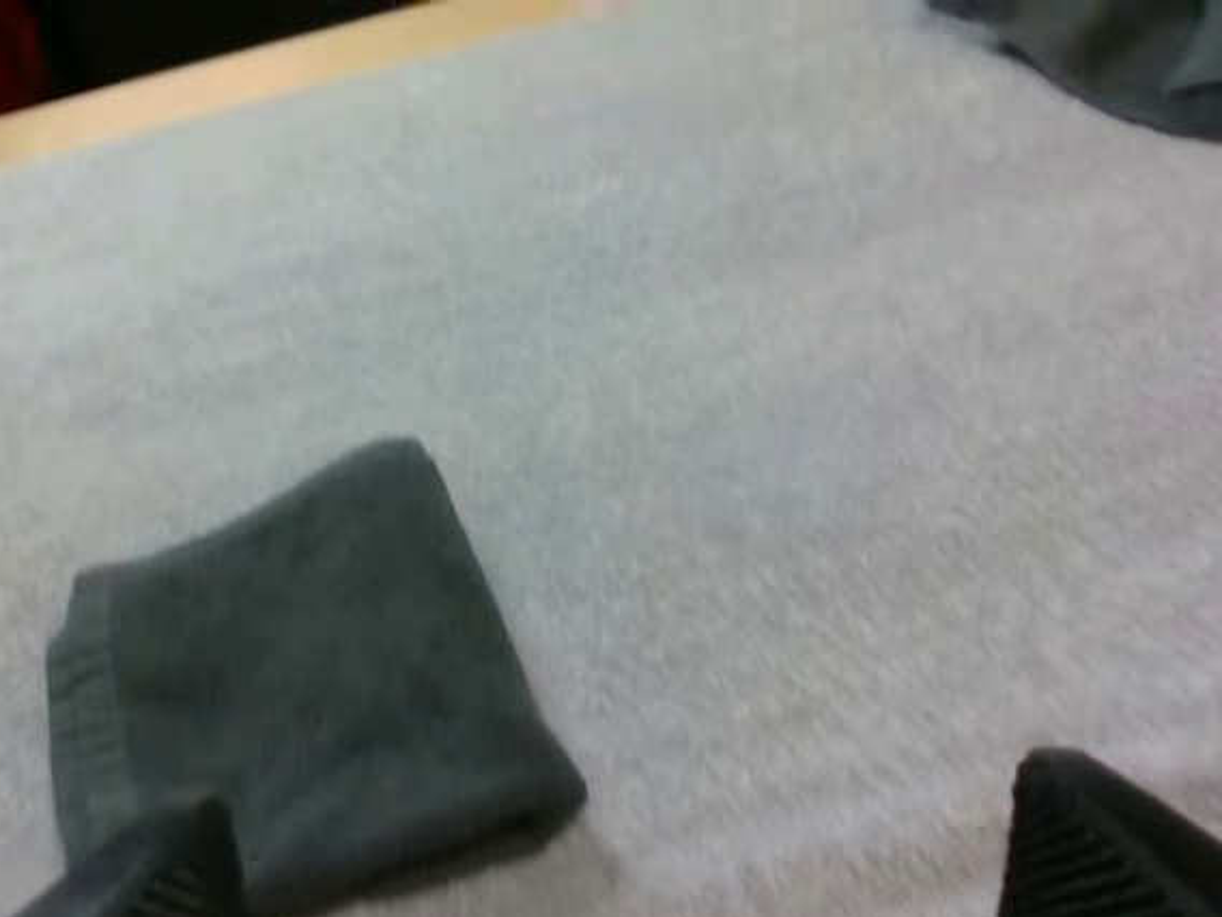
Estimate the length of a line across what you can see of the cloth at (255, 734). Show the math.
True span: about 14.5 cm
Opposite edges: (60, 821), (503, 624)
Span in pixels = sqrt((503 - 60)^2 + (821 - 624)^2) = 485 px
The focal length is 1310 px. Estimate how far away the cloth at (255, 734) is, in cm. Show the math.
Depth = focal length * true span / span in pixels = 1310 * 14.5 / 485 = 39.2 cm
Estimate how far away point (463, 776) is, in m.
0.38
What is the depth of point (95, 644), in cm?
43.2
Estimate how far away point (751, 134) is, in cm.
61.5
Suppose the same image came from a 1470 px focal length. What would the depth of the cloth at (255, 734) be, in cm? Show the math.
Depth = focal length * true span / span in pixels = 1470 * 14.5 / 485 = 43.9 cm
